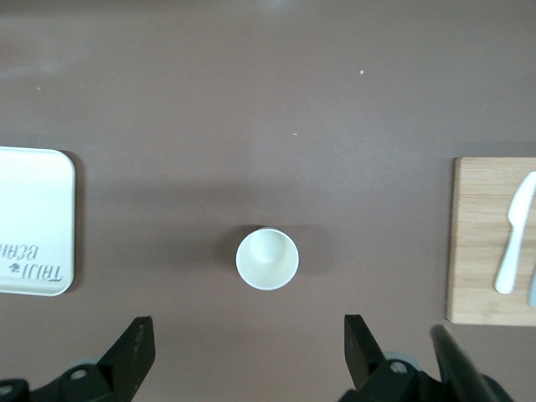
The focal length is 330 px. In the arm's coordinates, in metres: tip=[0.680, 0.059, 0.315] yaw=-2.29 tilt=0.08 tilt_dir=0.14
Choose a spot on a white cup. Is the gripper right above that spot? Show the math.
White cup: at (266, 255)
Where the gripper would land: (273, 229)
Offset right in the image ≈ -0.010 m
Offset up in the image ≈ -0.038 m
Image right, in the arm's axes = (cos(yaw), sin(yaw)) = (cos(-2.29), sin(-2.29)) = (-0.659, -0.752)
Image up, in the arm's axes = (-sin(yaw), cos(yaw)) = (0.752, -0.659)
Move = offset right × image right + offset up × image up = -0.010 × (-0.659, -0.752) + (-0.038) × (0.752, -0.659) = (-0.022, 0.033) m
New position = tip + move = (0.680, 0.059) + (-0.022, 0.033) = (0.658, 0.092) m
Length of the move = √((-0.022)² + 0.033²) = 0.040 m
Lined up (within 0.02 m)? 0.040 ≥ 0.02, so no
